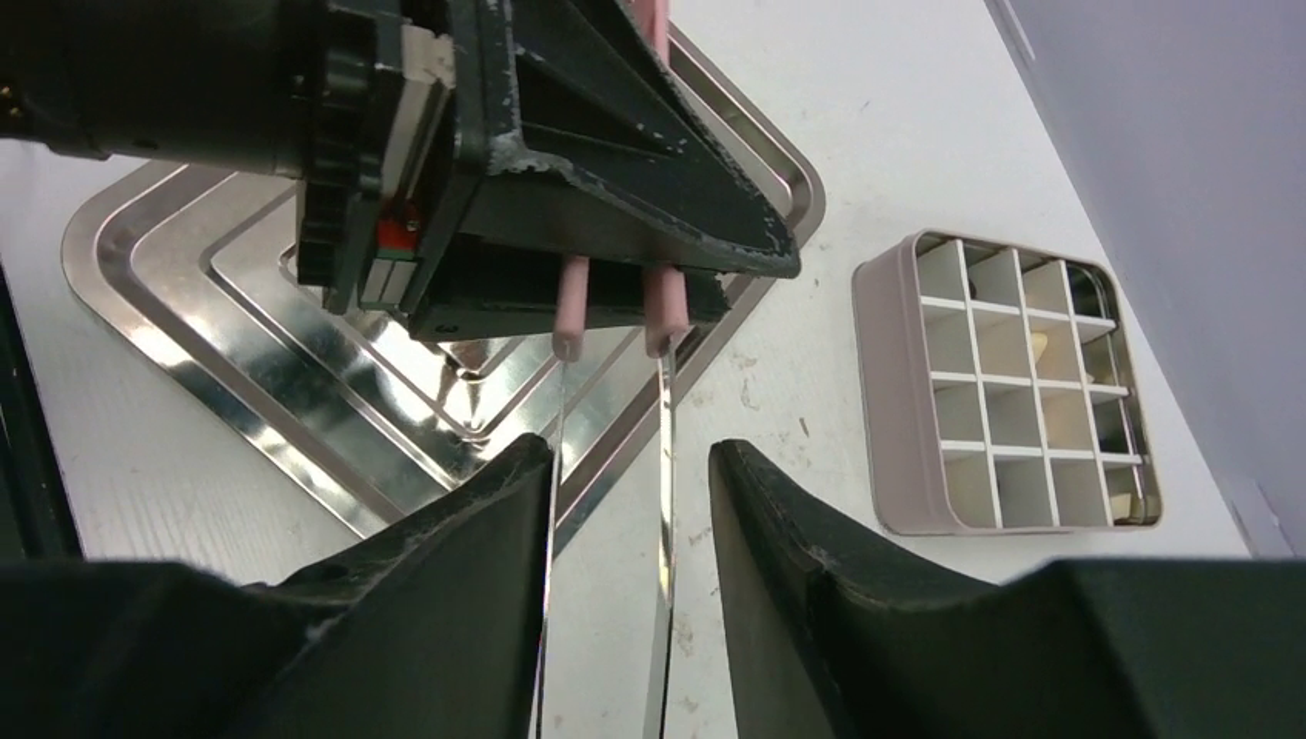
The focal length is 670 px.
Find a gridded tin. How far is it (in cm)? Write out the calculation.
Position in the image: (887, 387)
Opposite edges: (987, 240), (1019, 531)
Apparent size = √((1019 - 987)² + (531 - 240)²) = 293 px
Real size ≈ 18.4 cm
Depth = focal length · real size / apparent size = 670 · 18.4 / 293 = 42.1 cm
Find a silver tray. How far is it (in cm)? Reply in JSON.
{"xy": [185, 294], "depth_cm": 30.0}
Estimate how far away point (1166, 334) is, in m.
0.563
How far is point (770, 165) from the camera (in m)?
0.447
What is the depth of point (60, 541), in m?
0.261
